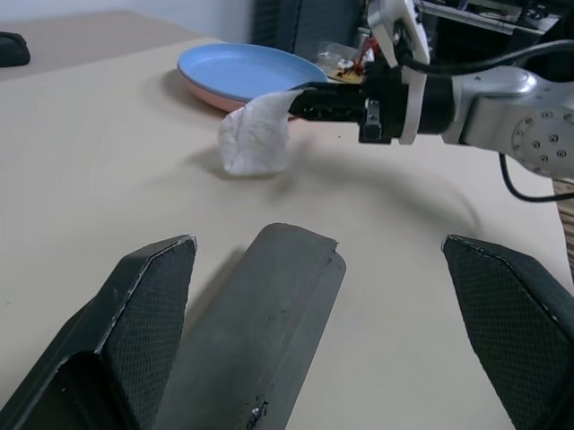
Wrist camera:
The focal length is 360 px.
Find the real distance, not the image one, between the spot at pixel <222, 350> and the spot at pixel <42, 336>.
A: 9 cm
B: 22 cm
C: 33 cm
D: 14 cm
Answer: A
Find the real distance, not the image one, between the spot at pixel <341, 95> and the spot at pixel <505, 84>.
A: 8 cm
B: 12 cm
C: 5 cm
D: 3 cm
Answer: B
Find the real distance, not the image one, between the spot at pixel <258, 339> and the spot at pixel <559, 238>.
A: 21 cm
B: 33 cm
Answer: B
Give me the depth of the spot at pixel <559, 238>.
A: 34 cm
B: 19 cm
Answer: A
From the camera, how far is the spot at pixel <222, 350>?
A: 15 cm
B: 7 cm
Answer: A
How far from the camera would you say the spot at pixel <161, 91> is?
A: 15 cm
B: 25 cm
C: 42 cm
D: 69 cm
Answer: C
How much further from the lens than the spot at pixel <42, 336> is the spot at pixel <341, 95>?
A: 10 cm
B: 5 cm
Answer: A
